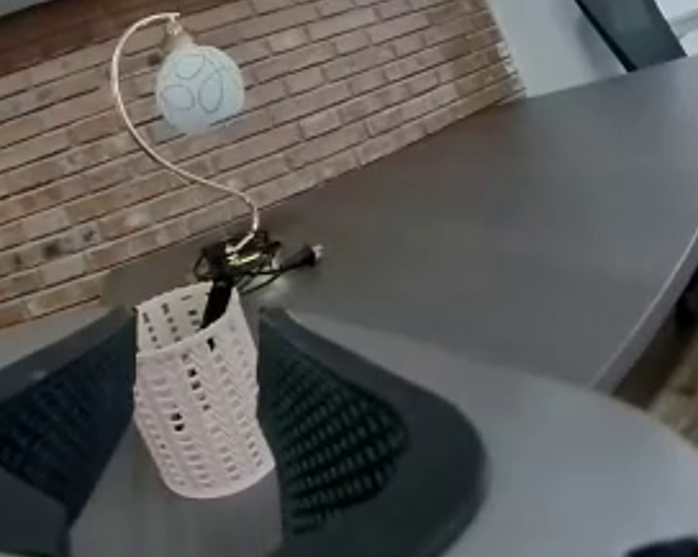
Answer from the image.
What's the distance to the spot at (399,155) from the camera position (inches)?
39.4 inches
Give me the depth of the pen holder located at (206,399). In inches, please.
8.0 inches
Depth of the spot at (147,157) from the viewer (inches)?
30.9 inches
